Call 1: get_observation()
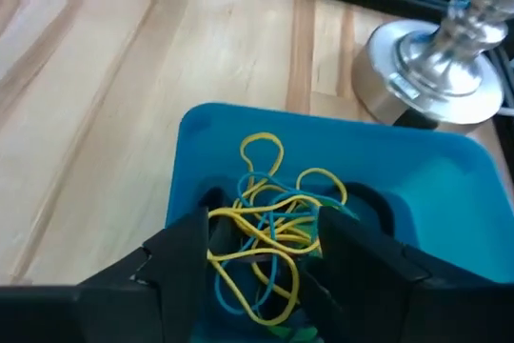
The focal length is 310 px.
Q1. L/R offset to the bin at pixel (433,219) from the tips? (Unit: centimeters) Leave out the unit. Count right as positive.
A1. +12.3

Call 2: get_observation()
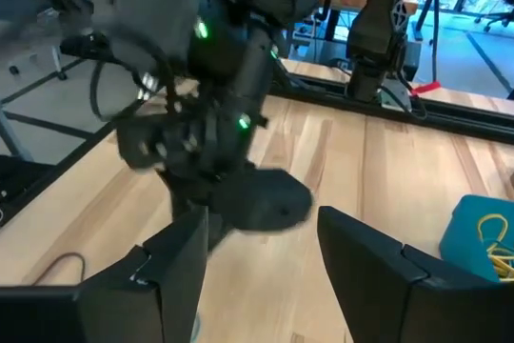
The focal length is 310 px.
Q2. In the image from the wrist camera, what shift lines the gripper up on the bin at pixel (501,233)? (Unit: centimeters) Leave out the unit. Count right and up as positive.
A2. +26.3, -12.1

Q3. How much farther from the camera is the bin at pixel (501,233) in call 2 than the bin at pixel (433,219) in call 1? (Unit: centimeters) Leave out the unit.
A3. 10.9

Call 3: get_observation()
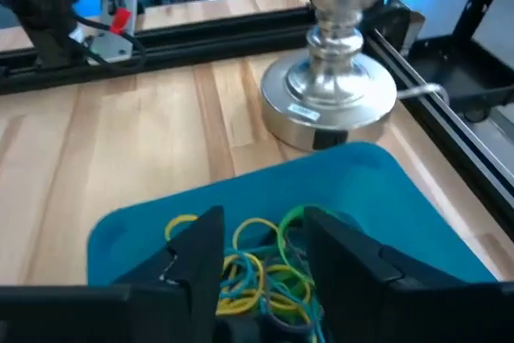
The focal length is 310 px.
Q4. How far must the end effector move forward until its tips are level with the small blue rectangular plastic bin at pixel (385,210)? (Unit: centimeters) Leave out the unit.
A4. 8.4

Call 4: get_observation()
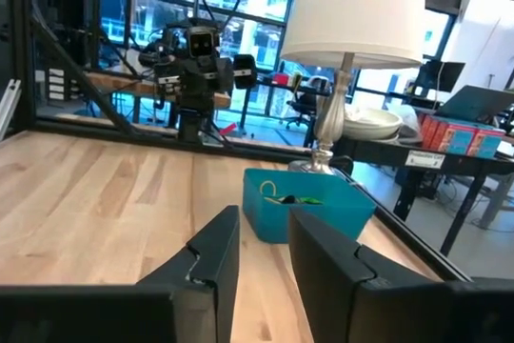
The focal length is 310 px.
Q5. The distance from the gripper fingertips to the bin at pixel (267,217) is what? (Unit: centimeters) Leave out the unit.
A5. 31.7

